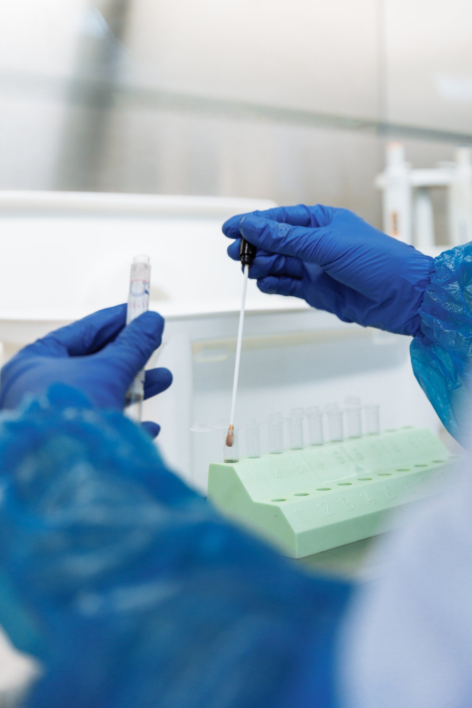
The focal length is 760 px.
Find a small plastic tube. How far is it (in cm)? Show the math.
Location: (275, 433)
Edges: (275, 413), (276, 454)
Size in the image = √((276 - 275)² + (454 - 413)²) = 41 px
Physical size ≈ 3.4 cm
Distance = focal length · physical size / size in the image = 760 · 3.4 / 41 = 63.0 cm
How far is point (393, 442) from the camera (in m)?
0.66
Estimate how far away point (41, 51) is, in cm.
92.1
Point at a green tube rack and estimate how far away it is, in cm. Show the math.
Location: (329, 488)
Edges: (221, 510), (448, 463)
Size in the image = √((448 - 221)² + (510 - 463)²) = 232 px
Physical size ≈ 17.1 cm
Distance = focal length · physical size / size in the image = 760 · 17.1 / 232 = 56.0 cm
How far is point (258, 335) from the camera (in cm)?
67.4
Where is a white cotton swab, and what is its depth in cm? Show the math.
Location: (237, 359)
Edges: (228, 447), (247, 265)
Size in the image = √((247 - 228)² + (447 - 265)²) = 183 px
Physical size ≈ 14.0 cm
Distance = focal length · physical size / size in the image = 760 · 14.0 / 183 = 58.1 cm
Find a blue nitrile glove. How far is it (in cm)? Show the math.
Location: (334, 265)
Edges: (226, 222), (422, 297)
Size in the image = √((422 - 226)² + (297 - 222)²) = 210 px
Physical size ≈ 18.3 cm
Distance = focal length · physical size / size in the image = 760 · 18.3 / 210 = 66.2 cm
